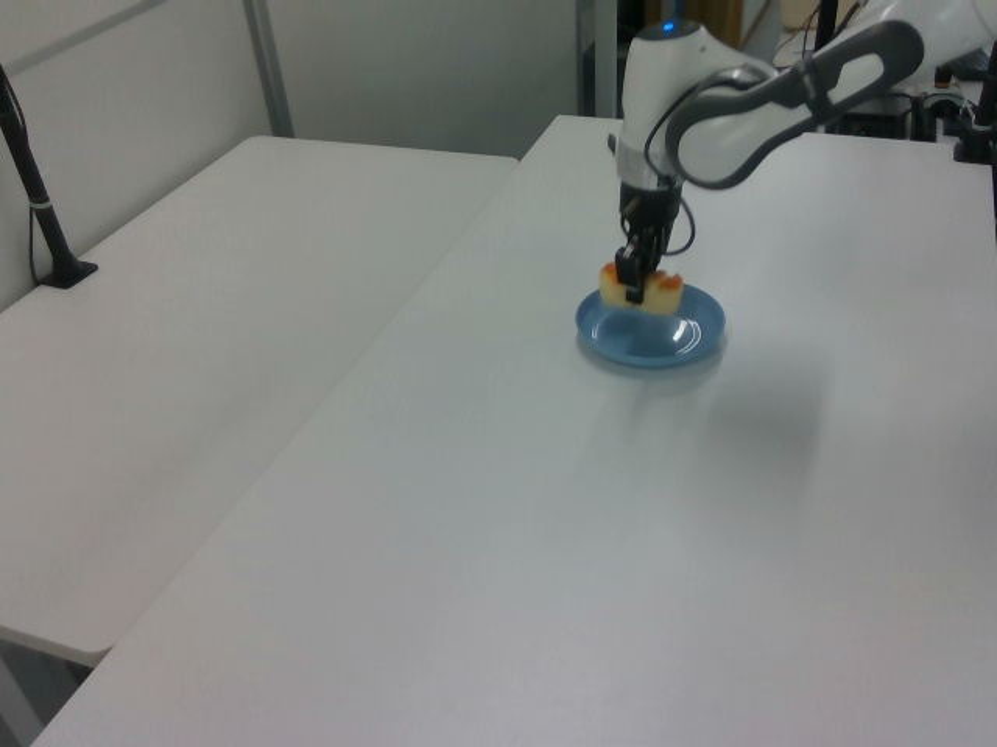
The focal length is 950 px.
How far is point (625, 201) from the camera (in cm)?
115.7
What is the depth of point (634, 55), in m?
1.041
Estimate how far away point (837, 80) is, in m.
0.899
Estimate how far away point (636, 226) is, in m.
1.164
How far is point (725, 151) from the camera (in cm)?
96.0
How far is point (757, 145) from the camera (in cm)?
95.4
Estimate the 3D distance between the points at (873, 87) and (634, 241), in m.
0.350
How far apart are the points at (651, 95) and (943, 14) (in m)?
0.299
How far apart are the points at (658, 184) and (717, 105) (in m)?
0.171
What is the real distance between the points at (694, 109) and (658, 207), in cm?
18.8
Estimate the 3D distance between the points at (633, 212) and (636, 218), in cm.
0.9
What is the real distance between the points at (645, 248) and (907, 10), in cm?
41.3
